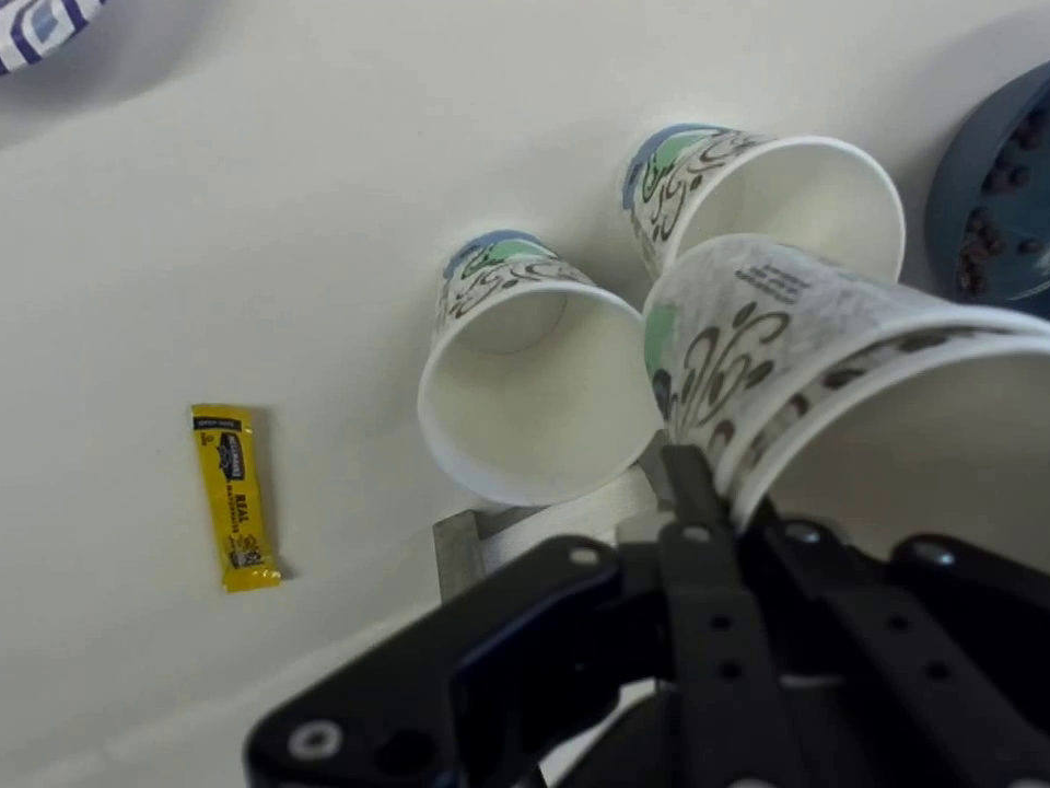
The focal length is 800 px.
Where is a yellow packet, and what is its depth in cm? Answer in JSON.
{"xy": [234, 497], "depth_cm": 38.7}
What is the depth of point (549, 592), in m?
0.11
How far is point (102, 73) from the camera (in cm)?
29.7
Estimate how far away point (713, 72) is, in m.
0.34
